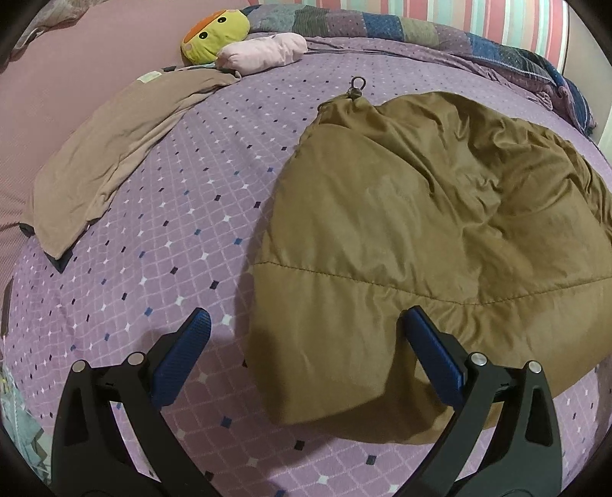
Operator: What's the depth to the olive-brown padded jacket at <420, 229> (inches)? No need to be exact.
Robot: ~6 in
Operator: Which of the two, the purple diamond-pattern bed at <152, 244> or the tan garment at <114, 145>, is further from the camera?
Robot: the tan garment
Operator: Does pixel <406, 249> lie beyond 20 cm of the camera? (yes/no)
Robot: no
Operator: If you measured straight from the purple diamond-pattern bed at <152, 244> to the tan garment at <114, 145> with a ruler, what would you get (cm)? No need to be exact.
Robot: ~35 cm
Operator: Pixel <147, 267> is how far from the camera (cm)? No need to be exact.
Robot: ~22 cm
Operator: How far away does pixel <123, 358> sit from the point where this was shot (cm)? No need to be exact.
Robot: ~16 cm
